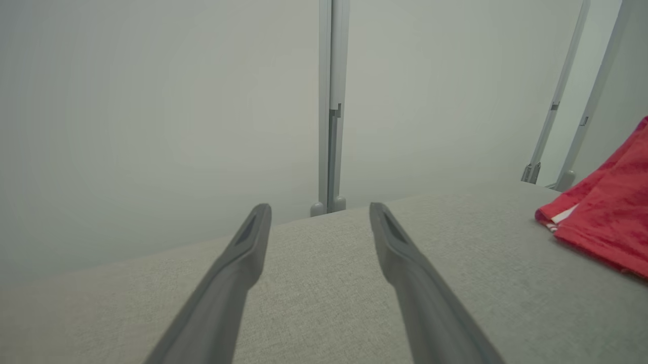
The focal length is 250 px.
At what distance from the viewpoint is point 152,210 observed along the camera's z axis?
1.689 feet

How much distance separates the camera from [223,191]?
0.570m

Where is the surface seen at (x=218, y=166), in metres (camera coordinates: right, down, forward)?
(-0.238, -0.051, 0.545)

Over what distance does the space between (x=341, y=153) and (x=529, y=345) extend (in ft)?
1.842

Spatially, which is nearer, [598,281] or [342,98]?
[598,281]

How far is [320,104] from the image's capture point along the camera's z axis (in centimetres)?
60.5

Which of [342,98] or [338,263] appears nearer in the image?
[338,263]

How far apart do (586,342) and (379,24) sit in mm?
671

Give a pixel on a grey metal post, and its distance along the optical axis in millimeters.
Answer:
(331, 100), 624 millimeters

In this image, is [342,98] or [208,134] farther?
[342,98]

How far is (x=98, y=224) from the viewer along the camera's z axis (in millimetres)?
478

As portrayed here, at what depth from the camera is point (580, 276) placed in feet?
0.864

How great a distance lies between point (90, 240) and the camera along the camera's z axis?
1.579ft

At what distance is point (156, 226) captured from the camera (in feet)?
1.738

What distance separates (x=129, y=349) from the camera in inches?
7.22

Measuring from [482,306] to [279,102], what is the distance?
20.33 inches

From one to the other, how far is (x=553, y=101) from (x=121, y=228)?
1476 mm

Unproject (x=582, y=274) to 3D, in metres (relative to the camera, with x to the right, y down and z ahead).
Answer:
(0.294, 0.099, 0.266)
